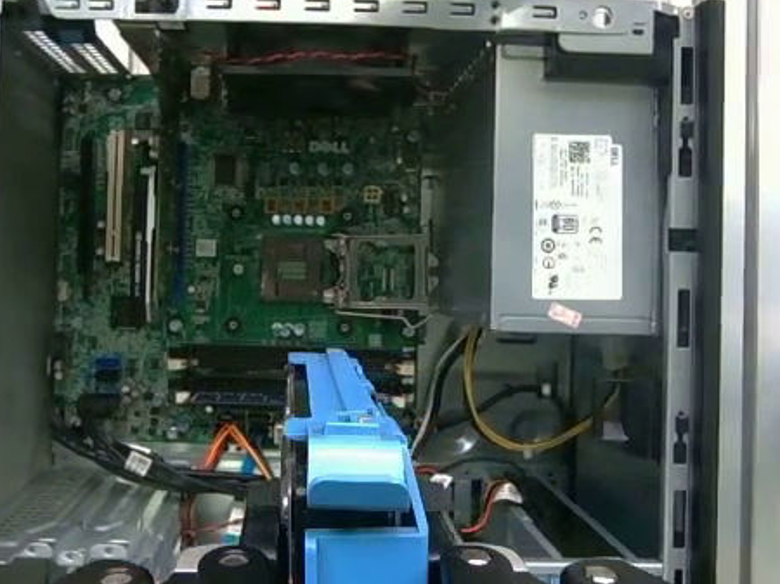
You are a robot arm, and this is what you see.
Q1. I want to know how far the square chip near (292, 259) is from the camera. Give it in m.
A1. 0.460 m or so.

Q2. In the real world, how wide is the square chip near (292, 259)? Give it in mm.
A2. Close to 39 mm.

